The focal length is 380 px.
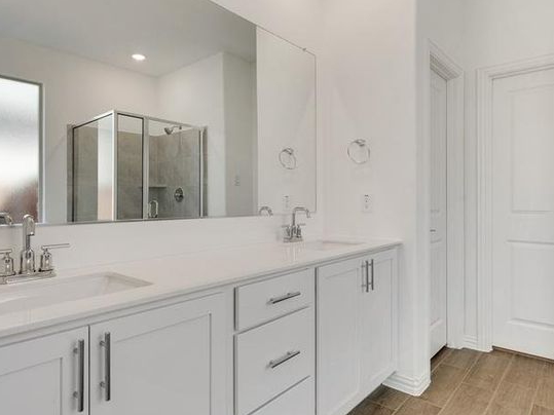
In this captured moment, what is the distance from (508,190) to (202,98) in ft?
7.27

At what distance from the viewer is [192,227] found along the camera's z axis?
6.16 feet

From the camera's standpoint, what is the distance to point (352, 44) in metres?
2.48

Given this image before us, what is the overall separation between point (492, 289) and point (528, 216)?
586 mm

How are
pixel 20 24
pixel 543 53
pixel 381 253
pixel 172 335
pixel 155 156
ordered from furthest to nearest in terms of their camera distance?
pixel 543 53
pixel 381 253
pixel 155 156
pixel 20 24
pixel 172 335

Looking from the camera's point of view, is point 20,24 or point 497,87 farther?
point 497,87

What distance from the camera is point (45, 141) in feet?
4.56

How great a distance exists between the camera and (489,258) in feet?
9.03

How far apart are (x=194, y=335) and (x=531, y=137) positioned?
2652 mm

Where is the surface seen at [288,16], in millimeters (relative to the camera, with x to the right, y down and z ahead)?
(78, -1192, 2386)

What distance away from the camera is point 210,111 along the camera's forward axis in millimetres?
1952

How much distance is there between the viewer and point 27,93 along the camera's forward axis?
1360mm

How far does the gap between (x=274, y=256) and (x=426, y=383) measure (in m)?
1.31

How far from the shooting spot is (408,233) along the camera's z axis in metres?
2.20

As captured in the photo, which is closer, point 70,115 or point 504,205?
point 70,115

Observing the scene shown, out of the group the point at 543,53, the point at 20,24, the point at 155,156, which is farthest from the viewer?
the point at 543,53

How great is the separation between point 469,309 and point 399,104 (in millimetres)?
1665

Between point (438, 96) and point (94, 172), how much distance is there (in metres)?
2.37

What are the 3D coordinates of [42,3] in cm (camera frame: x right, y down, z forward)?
(-84, -73, 141)

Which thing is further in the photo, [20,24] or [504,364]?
[504,364]

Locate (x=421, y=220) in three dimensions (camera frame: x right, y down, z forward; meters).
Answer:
(0.87, 0.08, 2.25)

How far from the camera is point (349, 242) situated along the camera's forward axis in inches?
93.5

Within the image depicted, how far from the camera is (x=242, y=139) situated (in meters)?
2.12
